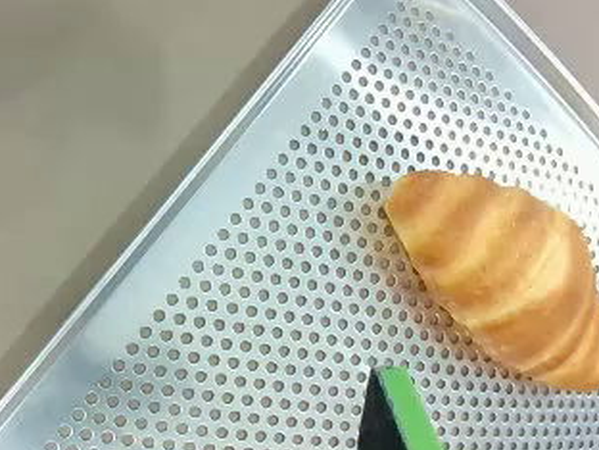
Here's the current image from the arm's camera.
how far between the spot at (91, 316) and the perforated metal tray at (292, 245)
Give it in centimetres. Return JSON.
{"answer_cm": 8.5}

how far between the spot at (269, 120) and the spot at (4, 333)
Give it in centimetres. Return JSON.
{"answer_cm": 13.4}

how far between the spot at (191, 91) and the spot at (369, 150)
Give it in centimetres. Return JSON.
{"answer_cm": 8.1}

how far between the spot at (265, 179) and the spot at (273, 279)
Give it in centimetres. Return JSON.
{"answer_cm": 4.0}

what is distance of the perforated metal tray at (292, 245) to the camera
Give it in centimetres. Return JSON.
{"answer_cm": 28.2}

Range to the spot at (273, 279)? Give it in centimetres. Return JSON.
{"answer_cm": 27.8}

